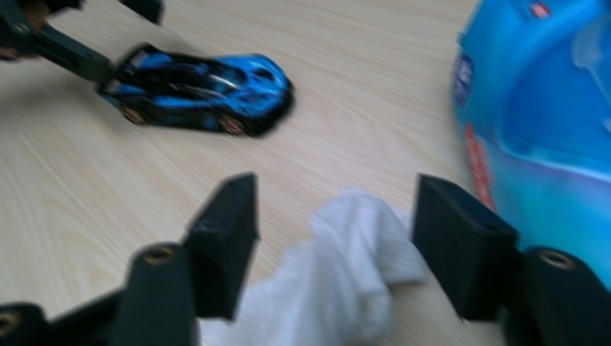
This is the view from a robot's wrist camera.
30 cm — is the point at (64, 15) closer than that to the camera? No.
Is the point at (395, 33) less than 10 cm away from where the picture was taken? No.
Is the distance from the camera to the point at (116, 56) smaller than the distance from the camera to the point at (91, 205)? No.
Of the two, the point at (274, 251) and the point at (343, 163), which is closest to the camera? The point at (274, 251).
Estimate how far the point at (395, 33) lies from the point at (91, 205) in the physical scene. Around 28.0 cm.
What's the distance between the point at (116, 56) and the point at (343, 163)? Around 29.9 cm.
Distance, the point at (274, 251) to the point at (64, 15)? Around 51.5 cm.
